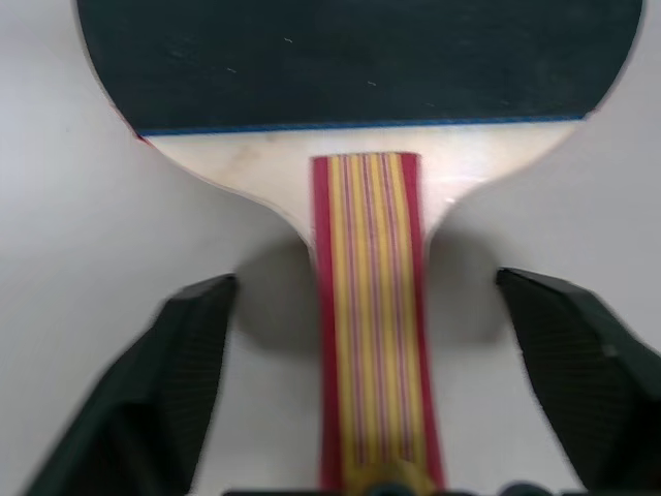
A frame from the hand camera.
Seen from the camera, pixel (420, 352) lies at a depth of 3.4 inches.
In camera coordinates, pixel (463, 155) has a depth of 4.0 inches.
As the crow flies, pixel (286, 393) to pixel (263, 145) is 2.5 inches.
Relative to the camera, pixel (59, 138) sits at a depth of 4.5 inches.
